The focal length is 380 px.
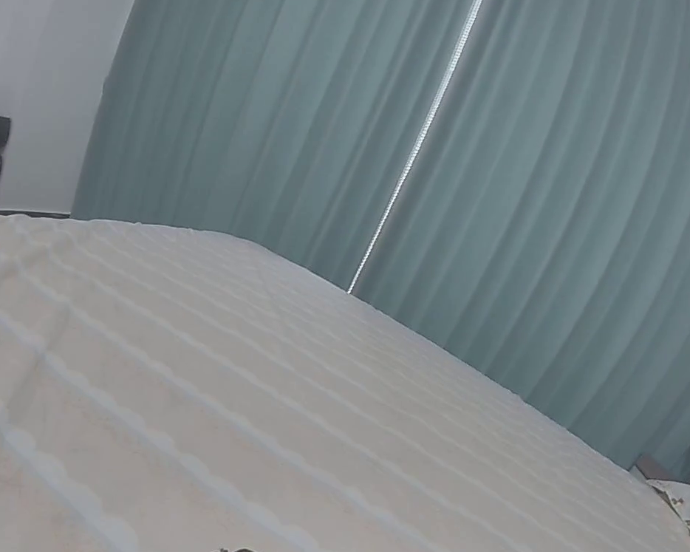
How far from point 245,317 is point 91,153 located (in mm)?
1913

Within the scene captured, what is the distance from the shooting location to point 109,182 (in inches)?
70.04

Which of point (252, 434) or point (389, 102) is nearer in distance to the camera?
point (252, 434)

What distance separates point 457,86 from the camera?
1.40 metres

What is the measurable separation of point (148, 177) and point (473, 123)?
1.42 m

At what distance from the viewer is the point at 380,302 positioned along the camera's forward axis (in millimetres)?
1489

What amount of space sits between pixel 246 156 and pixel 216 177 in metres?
0.16

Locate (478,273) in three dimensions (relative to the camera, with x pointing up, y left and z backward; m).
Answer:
(0.021, -0.474, -1.406)

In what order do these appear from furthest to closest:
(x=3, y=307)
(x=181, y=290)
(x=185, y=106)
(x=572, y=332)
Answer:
(x=185, y=106)
(x=572, y=332)
(x=181, y=290)
(x=3, y=307)

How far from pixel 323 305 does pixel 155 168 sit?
133.4 centimetres

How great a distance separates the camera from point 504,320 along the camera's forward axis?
1.39m

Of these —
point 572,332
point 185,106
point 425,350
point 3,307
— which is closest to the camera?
point 3,307

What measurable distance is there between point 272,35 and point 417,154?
0.79m

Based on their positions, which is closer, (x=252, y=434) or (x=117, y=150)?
(x=252, y=434)

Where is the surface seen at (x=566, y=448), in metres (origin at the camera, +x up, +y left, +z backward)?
(-0.365, -0.543, -0.819)

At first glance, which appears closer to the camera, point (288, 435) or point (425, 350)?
point (288, 435)

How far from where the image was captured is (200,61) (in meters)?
1.62

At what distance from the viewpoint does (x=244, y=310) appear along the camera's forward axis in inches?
21.97

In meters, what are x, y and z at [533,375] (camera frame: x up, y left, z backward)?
(-0.328, -0.702, -1.363)

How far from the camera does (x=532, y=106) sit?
134.3cm

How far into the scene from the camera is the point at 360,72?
1.47 metres

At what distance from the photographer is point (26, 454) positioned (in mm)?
147

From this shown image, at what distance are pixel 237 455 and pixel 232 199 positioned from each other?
1.49 metres
